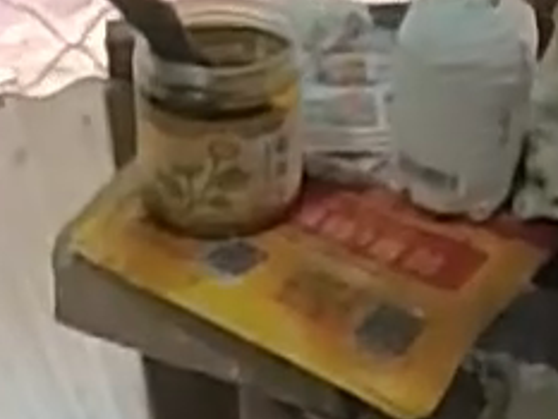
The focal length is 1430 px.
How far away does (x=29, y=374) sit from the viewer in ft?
4.497

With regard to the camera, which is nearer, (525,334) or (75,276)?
(525,334)

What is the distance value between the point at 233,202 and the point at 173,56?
0.079 meters

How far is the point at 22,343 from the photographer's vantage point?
1259 mm

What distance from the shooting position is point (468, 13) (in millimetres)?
693

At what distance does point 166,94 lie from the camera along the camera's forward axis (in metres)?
0.681

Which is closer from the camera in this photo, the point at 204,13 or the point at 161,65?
the point at 161,65

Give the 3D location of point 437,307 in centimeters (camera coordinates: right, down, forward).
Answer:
(7.5, 4.7, 68.5)

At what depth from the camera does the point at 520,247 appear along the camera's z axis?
28.60 inches

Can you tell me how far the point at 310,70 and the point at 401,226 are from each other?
13.7 cm

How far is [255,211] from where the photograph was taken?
2.373ft

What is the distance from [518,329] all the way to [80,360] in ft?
2.297

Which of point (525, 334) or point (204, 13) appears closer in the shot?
point (525, 334)

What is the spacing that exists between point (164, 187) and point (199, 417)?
0.924 meters

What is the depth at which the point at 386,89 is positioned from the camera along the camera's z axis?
808 millimetres

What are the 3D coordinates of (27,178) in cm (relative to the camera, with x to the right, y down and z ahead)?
(-17.8, -2.2, 101.4)

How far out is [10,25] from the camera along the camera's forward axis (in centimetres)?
290.7

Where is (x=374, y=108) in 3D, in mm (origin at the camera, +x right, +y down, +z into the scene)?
(53, -56, 804)

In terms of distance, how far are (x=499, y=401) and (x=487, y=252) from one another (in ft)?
0.305

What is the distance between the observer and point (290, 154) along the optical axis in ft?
2.332

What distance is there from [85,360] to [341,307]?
2.094 feet
